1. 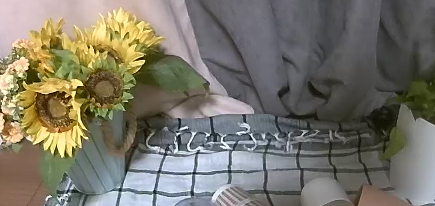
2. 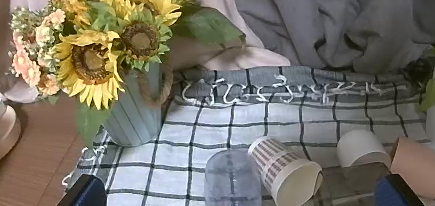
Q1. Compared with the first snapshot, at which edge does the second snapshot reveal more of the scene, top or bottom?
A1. bottom

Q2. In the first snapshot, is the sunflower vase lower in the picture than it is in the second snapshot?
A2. yes

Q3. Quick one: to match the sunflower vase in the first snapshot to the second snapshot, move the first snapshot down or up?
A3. up

